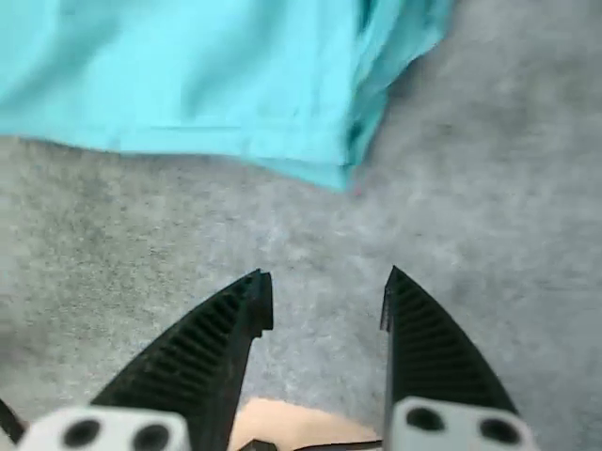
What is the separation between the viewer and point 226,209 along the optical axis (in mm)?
201

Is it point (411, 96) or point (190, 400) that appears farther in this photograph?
point (411, 96)

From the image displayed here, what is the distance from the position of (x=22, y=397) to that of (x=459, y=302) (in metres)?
0.260

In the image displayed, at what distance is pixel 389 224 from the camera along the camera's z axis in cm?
20.0

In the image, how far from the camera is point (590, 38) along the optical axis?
0.540 ft

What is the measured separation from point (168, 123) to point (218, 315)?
7.6cm

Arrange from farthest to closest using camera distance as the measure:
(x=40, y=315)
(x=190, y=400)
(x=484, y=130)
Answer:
(x=40, y=315) > (x=484, y=130) > (x=190, y=400)

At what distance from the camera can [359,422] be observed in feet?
0.838

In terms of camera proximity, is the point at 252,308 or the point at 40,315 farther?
the point at 40,315

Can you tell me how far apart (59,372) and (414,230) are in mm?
214

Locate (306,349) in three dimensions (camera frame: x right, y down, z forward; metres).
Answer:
(0.006, 0.071, 0.234)

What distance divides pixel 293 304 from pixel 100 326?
10.6cm

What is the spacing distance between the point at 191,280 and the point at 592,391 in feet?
0.752

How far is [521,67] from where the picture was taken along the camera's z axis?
0.558 feet

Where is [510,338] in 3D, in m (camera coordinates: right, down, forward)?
(0.113, 0.062, 0.225)

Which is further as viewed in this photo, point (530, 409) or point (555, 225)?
point (530, 409)

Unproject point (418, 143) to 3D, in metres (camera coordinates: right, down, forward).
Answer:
(0.053, -0.033, 0.184)

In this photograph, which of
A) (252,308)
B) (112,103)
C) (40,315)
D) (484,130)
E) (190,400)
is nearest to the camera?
(190,400)

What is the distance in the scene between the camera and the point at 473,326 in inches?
8.78

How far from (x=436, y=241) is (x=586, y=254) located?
0.071m

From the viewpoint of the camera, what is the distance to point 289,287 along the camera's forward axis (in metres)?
0.218

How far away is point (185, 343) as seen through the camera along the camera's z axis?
98 millimetres

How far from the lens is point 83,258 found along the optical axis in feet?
0.705
